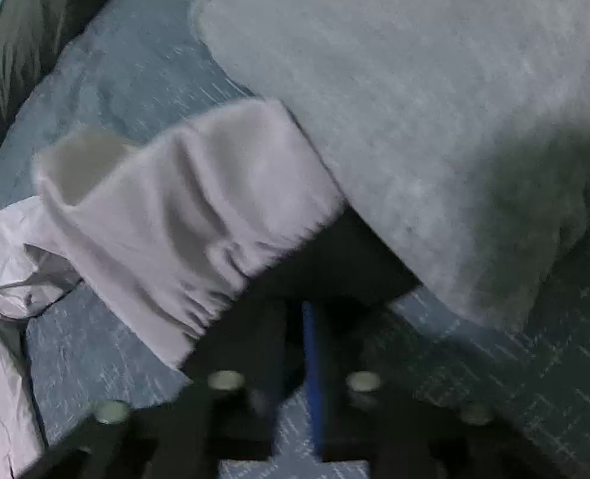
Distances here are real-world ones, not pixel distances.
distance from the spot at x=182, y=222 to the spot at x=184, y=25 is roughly 33.4 cm
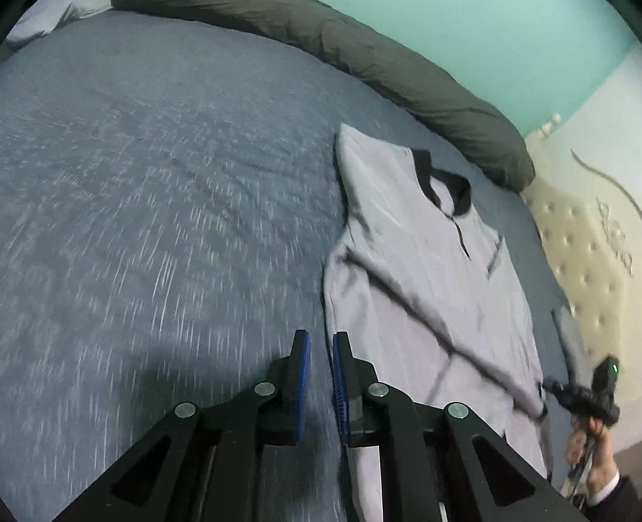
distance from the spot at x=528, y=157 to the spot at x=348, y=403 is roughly 125.9 cm
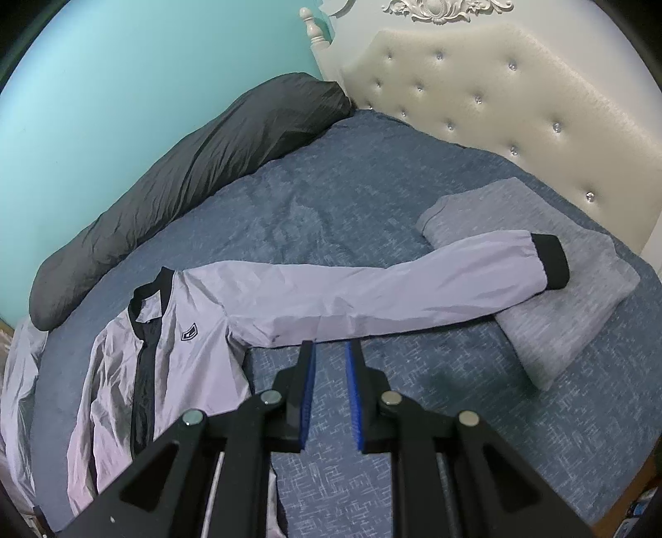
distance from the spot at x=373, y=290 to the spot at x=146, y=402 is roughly 46.2 cm
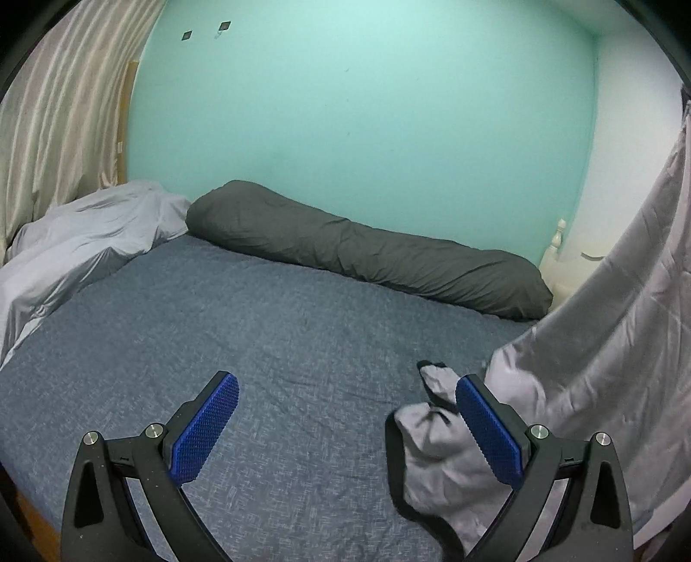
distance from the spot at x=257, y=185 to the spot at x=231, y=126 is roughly 40.0 cm
